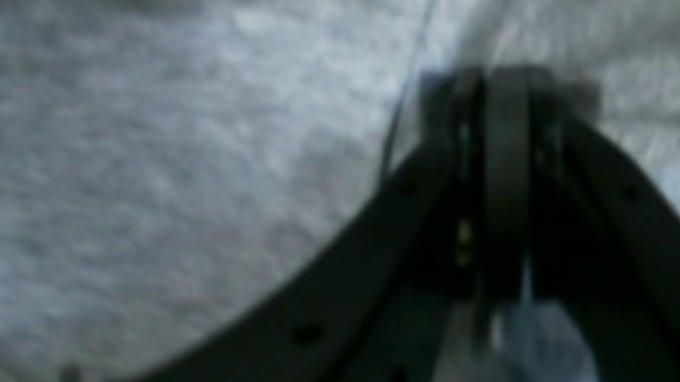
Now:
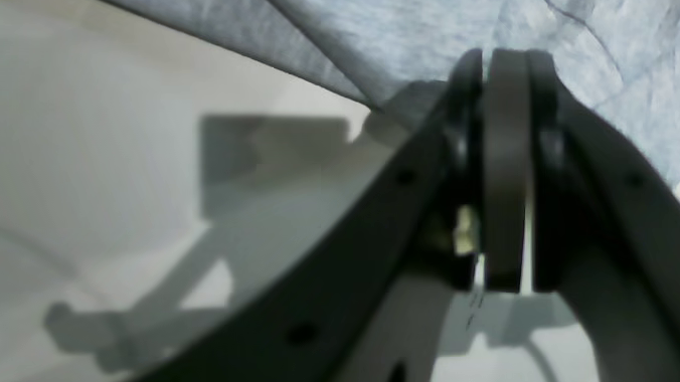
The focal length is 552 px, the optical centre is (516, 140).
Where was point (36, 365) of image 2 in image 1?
out of view
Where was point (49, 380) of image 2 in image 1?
out of view
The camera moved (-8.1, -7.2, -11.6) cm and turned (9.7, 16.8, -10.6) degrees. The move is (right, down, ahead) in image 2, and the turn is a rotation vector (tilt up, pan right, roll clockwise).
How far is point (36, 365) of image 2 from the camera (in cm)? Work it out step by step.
Match in image 1: out of view, so can't triangulate
Depth by eye ~ 16.8 cm
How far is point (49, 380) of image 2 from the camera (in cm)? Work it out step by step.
Match in image 1: out of view, so can't triangulate
Depth by eye ~ 17.0 cm
